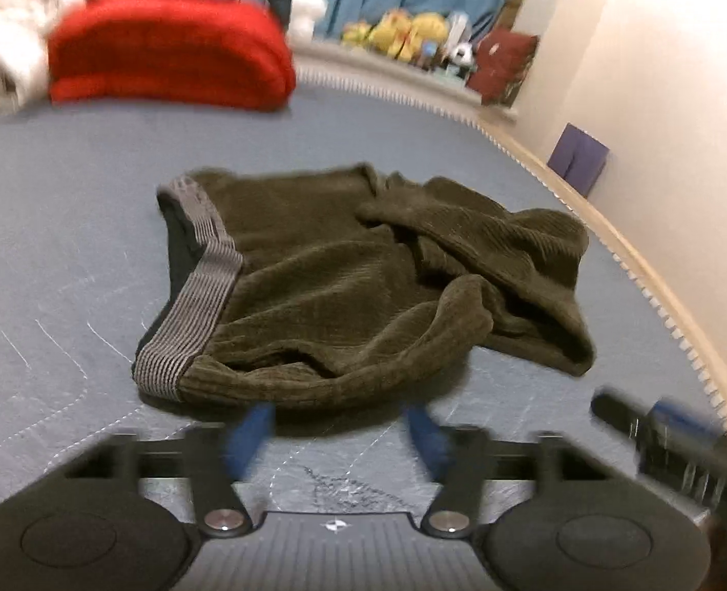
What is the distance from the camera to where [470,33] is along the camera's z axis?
5.072 feet

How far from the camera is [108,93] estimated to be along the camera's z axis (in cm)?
60.7

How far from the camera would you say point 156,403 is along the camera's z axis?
24.1 centimetres

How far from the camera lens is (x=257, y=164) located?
1.903ft

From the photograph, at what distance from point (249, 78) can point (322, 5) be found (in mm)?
747

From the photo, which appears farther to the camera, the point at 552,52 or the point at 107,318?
the point at 552,52

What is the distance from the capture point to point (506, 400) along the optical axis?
0.365m

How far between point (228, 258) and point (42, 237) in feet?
0.764

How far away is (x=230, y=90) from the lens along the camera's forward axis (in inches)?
28.37

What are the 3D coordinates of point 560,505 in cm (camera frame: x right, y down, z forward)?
(4.0, 4.0, 6.0)

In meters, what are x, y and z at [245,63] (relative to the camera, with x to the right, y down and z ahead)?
(-0.236, -0.489, 0.670)

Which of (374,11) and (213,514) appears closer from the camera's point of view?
(213,514)

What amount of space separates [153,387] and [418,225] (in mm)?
345

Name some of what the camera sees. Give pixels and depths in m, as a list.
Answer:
- grey-blue bed [42,261]: 0.288 m

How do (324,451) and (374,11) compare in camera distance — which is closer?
(324,451)

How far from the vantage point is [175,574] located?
42 millimetres

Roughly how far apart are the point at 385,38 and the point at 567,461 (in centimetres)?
168.4

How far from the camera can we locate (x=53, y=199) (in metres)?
0.360
